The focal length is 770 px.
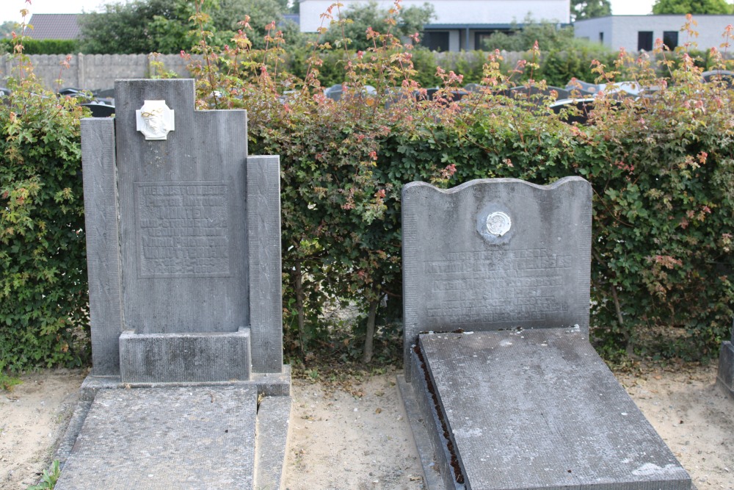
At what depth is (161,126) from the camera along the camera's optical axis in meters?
4.71

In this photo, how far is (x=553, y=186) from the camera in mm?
5070

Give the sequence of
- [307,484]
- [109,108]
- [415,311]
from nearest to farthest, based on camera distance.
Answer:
1. [307,484]
2. [415,311]
3. [109,108]

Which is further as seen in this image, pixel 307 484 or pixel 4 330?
pixel 4 330

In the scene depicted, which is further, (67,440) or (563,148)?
(563,148)

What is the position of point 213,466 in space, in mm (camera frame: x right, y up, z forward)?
(-780, -1120, 3908)

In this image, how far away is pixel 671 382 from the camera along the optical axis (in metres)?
5.41

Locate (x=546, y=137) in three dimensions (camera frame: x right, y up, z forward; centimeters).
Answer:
(124, 74, 533)

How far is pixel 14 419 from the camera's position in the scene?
4.75 metres

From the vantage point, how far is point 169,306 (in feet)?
16.1

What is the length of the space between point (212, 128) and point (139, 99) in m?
0.47

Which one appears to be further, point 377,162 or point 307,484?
point 377,162

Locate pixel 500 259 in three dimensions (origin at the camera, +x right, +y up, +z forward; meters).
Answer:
(0.88, -0.10, 5.09)

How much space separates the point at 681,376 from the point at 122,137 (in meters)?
4.15

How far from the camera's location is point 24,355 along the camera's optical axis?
5.32m

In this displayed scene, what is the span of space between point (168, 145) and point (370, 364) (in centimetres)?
215

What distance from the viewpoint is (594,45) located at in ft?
96.6

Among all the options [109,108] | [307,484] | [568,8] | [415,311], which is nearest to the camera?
[307,484]

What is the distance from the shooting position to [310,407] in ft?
16.5

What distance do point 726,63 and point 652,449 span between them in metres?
3.06

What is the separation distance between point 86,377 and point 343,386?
1.71m

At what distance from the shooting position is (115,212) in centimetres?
477

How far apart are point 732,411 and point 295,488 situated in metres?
2.88
